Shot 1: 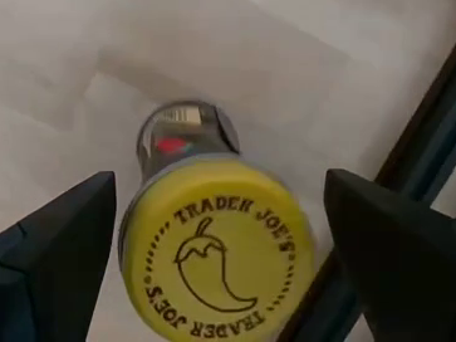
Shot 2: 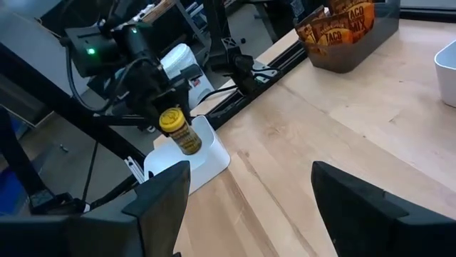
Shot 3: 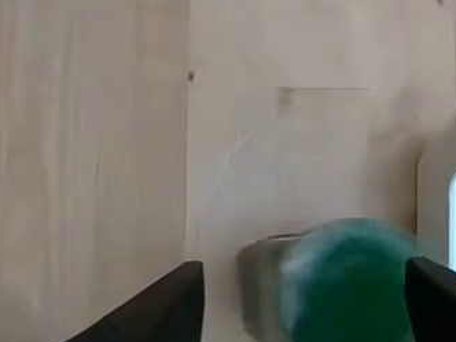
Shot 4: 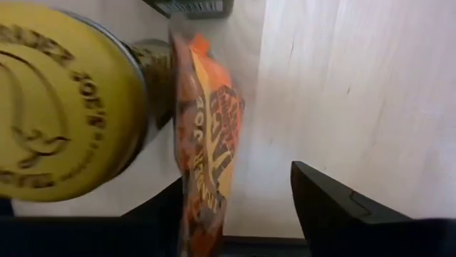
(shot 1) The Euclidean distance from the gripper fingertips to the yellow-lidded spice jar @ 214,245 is 16 mm.
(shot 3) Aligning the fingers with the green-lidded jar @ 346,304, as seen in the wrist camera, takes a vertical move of 9 mm down.
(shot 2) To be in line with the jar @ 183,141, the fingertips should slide 97 mm left.
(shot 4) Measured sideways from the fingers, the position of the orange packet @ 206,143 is 17 mm left.
